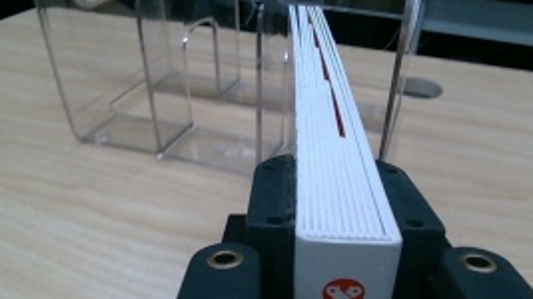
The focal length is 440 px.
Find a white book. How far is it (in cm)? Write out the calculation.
Position in the image: (348, 242)
Edge pixels: (297, 212), (391, 211)
Size in the image = sqrt((391 - 297)**2 + (212 - 211)**2) = 94 px
True size ~ 1.6 cm
Depth = focal length * true size / size in the image = 440 * 1.6 / 94 = 7.5 cm
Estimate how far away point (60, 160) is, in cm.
32.6
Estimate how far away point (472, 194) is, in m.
0.30
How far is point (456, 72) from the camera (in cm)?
46.6
